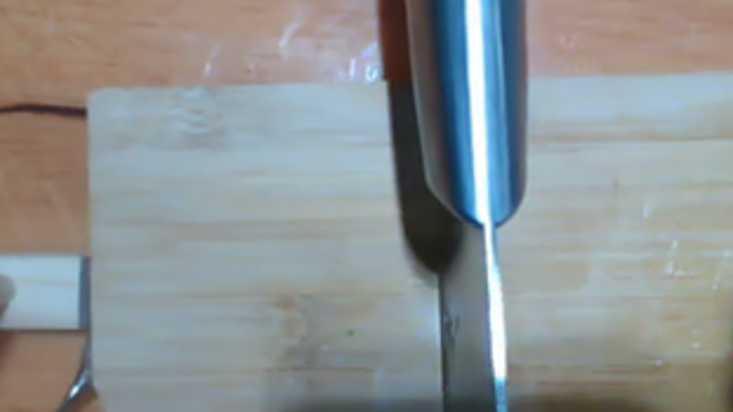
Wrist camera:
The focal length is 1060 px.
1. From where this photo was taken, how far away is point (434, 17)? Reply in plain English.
Close to 0.19 meters.
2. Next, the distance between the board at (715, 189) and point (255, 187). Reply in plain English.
Around 0.11 meters.
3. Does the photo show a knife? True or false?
true
